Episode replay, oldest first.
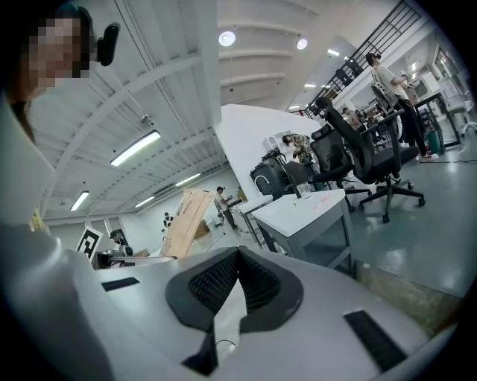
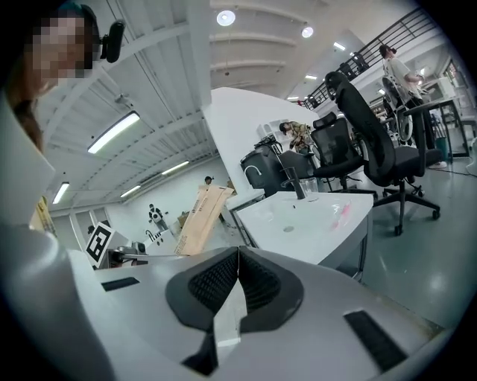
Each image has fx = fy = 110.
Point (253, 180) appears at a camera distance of 1.83 metres.
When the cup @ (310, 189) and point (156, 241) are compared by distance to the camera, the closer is the cup @ (310, 189).
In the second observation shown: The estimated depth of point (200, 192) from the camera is 0.22 metres.
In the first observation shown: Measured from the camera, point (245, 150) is 3.17 metres away.
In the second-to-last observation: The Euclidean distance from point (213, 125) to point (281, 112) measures 2.75 metres.
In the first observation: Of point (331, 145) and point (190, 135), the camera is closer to point (331, 145).
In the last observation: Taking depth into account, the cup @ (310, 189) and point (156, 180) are 5.50 metres apart.
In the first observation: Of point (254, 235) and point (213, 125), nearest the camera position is point (254, 235).
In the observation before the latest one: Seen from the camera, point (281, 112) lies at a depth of 3.43 metres.
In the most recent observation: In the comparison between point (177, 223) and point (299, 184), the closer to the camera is point (299, 184).
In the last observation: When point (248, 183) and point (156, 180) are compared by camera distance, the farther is point (156, 180).
